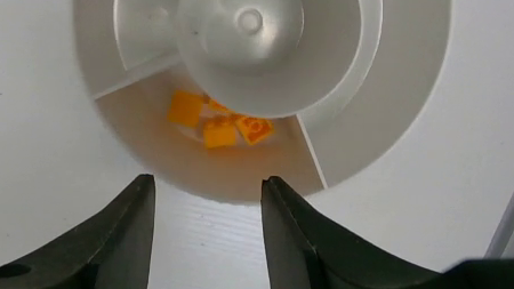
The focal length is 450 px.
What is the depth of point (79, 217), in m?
0.29
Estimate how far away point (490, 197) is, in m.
0.29
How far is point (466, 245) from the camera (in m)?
0.30
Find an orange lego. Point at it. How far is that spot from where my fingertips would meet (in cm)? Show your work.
Where the fingertips would meet: pixel (207, 184), depth ~ 14.9 cm
Orange lego: pixel (186, 106), depth ~ 24.1 cm
Forward = object depth - fingertip depth = 24.1 - 14.9 = 9.2 cm
Right of the fingertips ~ -1.3 cm
Down from the fingertips ~ -2.8 cm
Distance = sqrt(forward**2 + right**2 + down**2) = sqrt(9.2**2 + (-1.3)**2 + (-2.8)**2) = 9.7 cm
